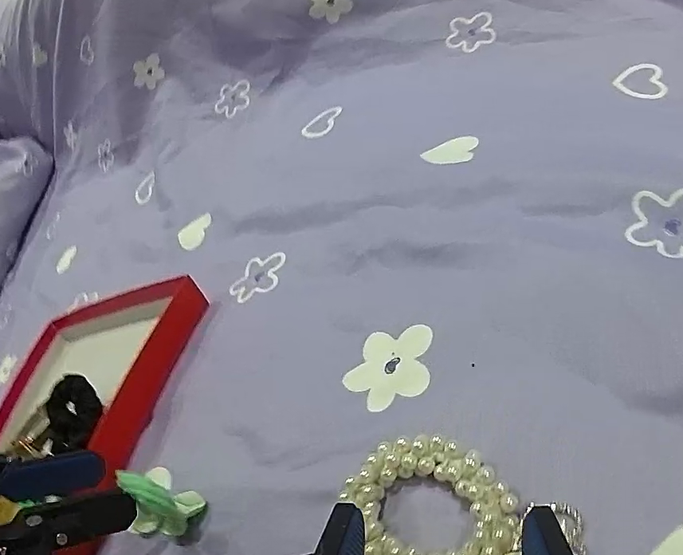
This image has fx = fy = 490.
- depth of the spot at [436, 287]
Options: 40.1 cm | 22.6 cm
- 22.6 cm
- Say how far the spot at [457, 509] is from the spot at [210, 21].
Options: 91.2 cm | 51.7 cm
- 51.7 cm
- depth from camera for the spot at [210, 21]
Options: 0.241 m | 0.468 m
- 0.468 m
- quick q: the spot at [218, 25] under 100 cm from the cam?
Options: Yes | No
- Yes
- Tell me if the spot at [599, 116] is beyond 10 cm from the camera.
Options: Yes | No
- Yes
